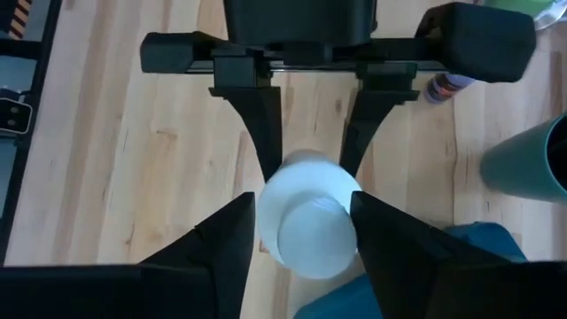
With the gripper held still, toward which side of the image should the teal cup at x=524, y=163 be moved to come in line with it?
left

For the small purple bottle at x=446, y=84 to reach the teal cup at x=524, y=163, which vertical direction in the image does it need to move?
down

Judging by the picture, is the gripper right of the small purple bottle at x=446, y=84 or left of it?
left

